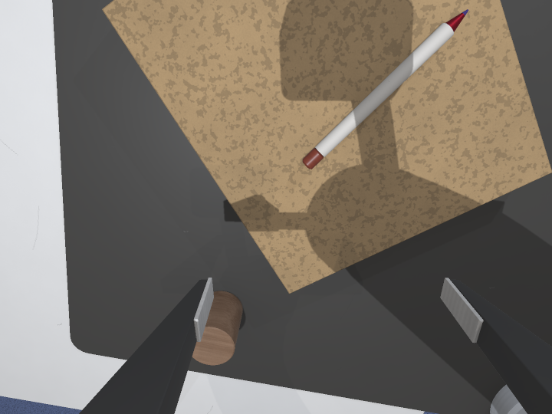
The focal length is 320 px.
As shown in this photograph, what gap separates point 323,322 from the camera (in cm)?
26.8

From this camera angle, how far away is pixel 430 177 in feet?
0.657

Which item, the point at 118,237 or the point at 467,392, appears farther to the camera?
the point at 467,392

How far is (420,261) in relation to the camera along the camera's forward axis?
0.803 feet

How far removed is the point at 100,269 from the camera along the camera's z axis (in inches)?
10.18

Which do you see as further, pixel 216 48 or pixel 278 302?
pixel 278 302

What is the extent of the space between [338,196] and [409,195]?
4.5cm

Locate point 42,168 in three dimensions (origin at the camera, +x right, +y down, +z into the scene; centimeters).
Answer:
(-17.0, -2.8, 23.2)

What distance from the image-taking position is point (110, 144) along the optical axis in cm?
22.3

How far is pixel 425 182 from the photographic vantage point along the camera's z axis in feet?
0.661

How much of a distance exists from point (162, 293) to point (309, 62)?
20.9 cm

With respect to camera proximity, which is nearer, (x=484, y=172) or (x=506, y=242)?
(x=484, y=172)

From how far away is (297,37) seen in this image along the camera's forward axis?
176mm

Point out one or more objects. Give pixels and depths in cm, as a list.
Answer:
- cylinder [220, 330]: 22.1 cm
- pen [384, 90]: 17.6 cm
- box [307, 83]: 18.4 cm

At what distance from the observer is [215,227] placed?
0.242 m

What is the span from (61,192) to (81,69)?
0.300ft

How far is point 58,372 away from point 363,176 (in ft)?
1.087

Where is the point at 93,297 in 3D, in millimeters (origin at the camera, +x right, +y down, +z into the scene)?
(-154, 76, 268)
